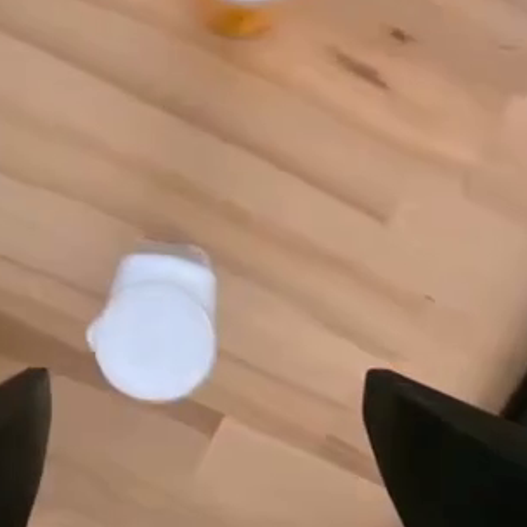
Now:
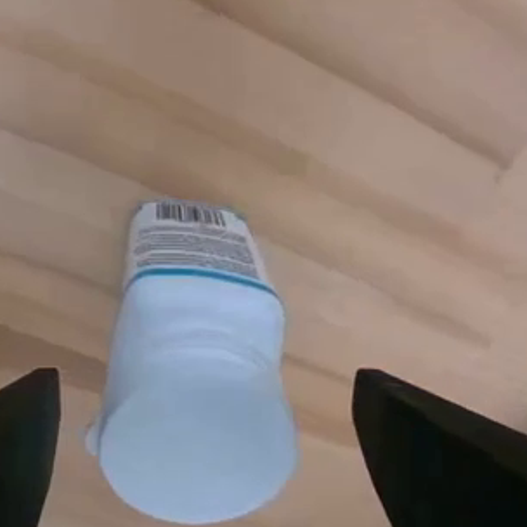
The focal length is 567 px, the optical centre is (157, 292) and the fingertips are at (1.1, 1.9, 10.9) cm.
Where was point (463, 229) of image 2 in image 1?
[361, 265]
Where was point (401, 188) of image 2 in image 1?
[314, 235]
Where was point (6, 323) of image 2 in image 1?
[35, 325]
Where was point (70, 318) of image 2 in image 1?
[81, 323]
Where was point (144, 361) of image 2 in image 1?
[123, 292]
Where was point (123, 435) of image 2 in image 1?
[111, 334]
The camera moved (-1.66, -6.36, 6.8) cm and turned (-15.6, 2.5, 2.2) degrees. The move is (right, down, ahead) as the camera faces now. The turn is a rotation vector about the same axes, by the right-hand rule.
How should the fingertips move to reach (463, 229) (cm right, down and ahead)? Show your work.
Match in image 1: (361, 265)
Lens distortion: small
Without the rotation = (361, 265) rotated by (15.6, -2.5, -2.2) degrees = (339, 98)
Disparity in y = 98 - 229 = -131 px
Pixels from centre = 98 - 292 = -194 px
Depth = (focal length * move down - pixels from centre * move ahead) / disparity = (567 * (-6.36) - (-194) * 6.8) / (-131) = (-3606.12 - (-1319.2)) / (-131) = -2286.92 / (-131) = 17.5 cm
Right of the camera ~ 9.6 cm
Down from the camera ~ -1.9 cm
Offset = (right, down, depth) - fingertips = (9.6, -1.9, 17.5) - (1.1, 1.9, 10.9) = (8.5, -3.8, 6.6) cm
Is that point where the fingertips would close? no
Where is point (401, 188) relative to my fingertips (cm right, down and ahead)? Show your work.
Match in image 1: (314, 235)
Lens distortion: small
Without the rotation = (314, 235) rotated by (15.6, -2.5, -2.2) degrees = (292, 66)
Disparity in y = 66 - 188 = -122 px
Pixels from centre = 66 - 292 = -226 px
Depth = (focal length * move down - pixels from centre * move ahead) / disparity = (567 * (-6.36) - (-226) * 6.8) / (-122) = (-3606.12 - (-1536.8)) / (-122) = -2069.32 / (-122) = 17.0 cm
Right of the camera = (x - centre x) * depth / focal length = (401 - 157) * 17.0 / 567 = 7.3 cm
Down from the camera = (y - centre y) * depth / focal length = (188 - 292) * 17.0 / 567 = -3.1 cm
Offset = (right, down, depth) - fingertips = (7.3, -3.1, 17.0) - (1.1, 1.9, 10.9) = (6.2, -5.0, 6.1) cm
Is that point where the fingertips would close? no
